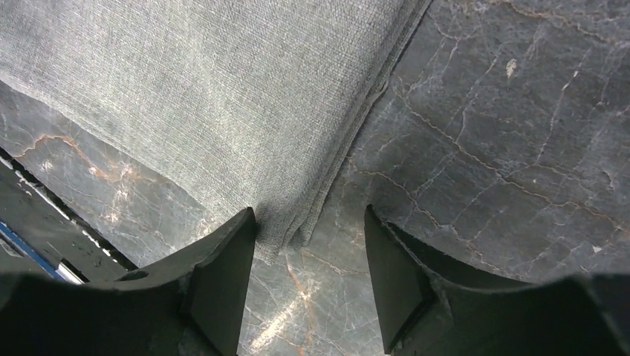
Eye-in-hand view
remaining gripper advance to the fabric @ column 226, row 88: 0.047 metres
the fabric @ column 226, row 88 left-right offset relative to the gripper: left 0.040 metres
